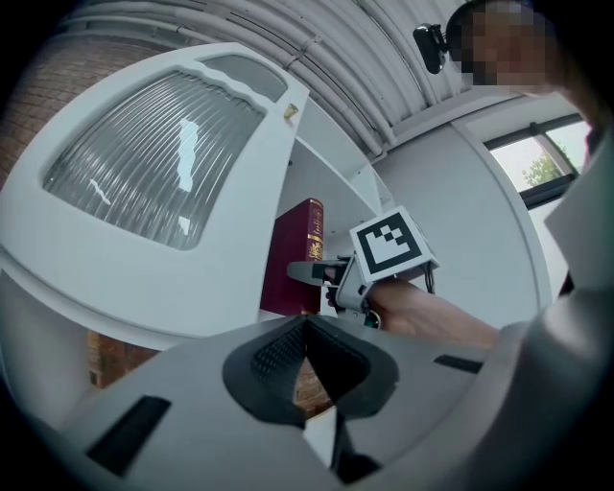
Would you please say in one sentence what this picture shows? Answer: A fisheye view shows a person using a hand-held gripper at a dark red book in a white cabinet with an open glass-panelled door.
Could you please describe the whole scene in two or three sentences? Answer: A white cabinet with a ribbed glass door stands open, and a gripper with a black-and-white square marker reaches a dark red book inside it. A person whose face is pixelated is at the upper right, near a window. Brickwork is visible at the left, and the ceiling is pale and ridged with pipes running along it.
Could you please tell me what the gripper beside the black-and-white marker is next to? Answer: It is next to a dark red book with gold lettering on its spine.
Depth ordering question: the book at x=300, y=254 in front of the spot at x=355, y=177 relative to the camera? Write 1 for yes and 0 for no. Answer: 1
